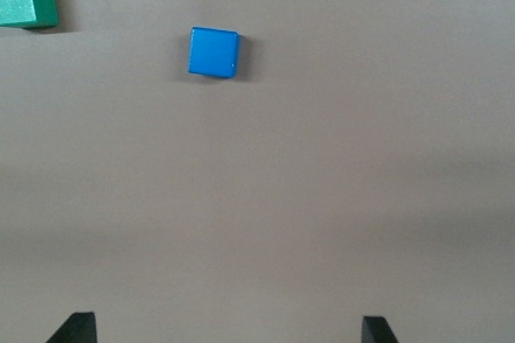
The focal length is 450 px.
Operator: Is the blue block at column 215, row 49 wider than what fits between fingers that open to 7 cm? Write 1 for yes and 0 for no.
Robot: 0
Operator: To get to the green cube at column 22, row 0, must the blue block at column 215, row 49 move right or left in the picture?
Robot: left
